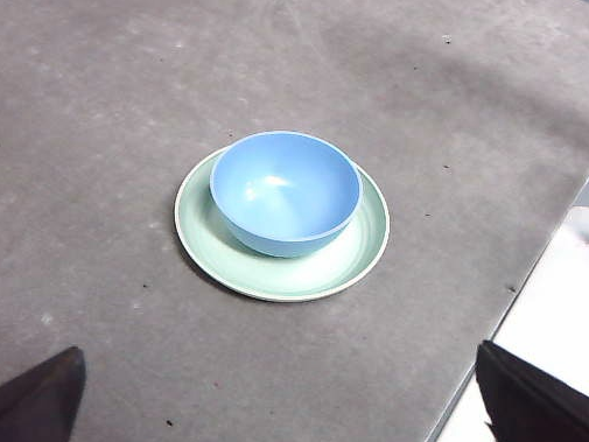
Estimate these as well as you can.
relative depth the spot at pixel (423,163) wrt the spot at pixel (385,290) = 11.6 centimeters.
the spot at pixel (463,363) distance to camera = 43.8 centimeters.
the spot at pixel (475,225) distance from viewpoint = 54.0 centimeters.
the spot at pixel (133,254) depth from viewpoint = 47.6 centimeters.
Distance (the spot at pixel (475,225), the spot at pixel (463,363)) = 15.7 centimeters.
